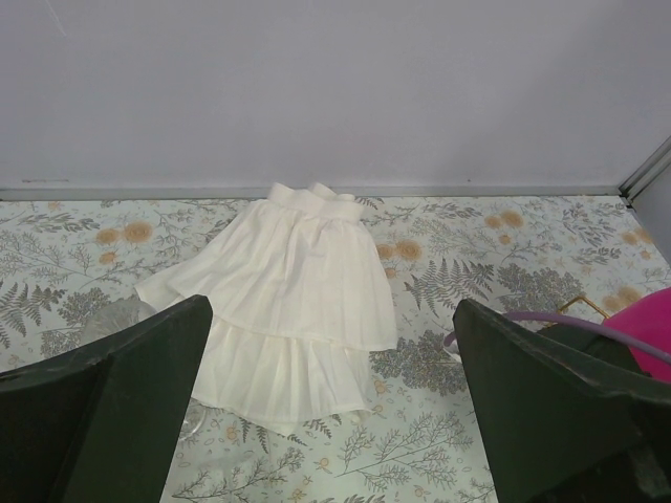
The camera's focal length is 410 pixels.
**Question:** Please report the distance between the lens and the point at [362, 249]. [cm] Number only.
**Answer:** 55.9

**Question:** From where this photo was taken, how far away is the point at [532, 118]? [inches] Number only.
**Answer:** 25.9

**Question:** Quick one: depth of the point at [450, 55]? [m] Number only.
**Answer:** 0.543

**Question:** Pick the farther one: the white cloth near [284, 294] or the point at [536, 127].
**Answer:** point at [536, 127]

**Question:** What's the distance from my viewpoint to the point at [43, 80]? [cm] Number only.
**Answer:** 48.9

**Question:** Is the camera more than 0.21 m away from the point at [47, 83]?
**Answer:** Yes

